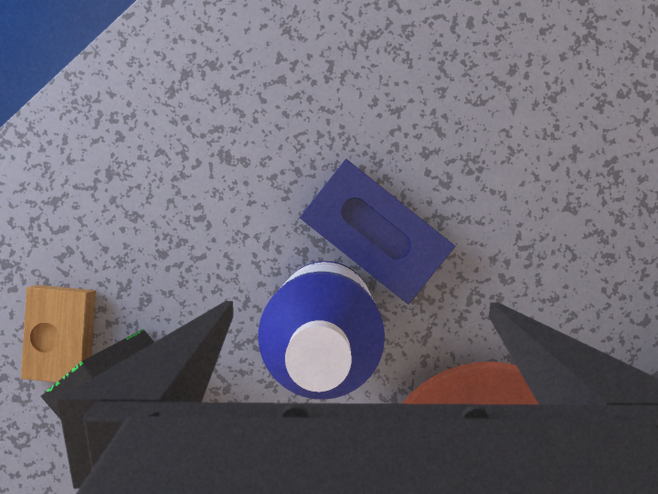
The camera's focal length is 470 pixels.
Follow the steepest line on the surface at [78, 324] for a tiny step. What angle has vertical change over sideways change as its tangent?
~0 degrees.
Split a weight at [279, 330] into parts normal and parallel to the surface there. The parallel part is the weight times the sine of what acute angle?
~53 degrees.
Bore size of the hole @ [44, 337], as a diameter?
~0.9 inches.
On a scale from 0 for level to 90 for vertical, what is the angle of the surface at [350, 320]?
~53 degrees.
